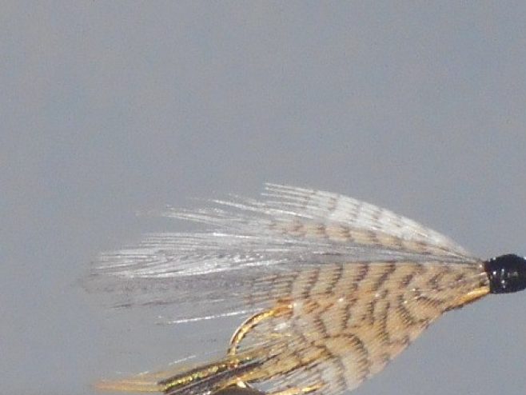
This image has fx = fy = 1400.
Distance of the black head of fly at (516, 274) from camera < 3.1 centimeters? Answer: no
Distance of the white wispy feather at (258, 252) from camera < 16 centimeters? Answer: yes
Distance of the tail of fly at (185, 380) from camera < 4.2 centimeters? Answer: no
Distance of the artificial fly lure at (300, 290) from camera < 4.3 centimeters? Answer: no
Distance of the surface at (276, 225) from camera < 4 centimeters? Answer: no
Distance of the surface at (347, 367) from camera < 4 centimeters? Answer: no
